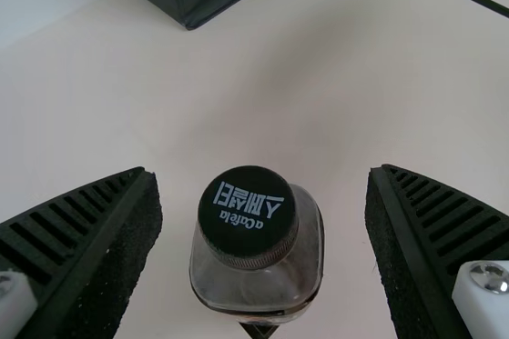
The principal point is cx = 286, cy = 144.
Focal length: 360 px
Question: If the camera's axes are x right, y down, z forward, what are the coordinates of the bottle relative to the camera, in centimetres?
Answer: (-1.1, 3.8, 13.2)

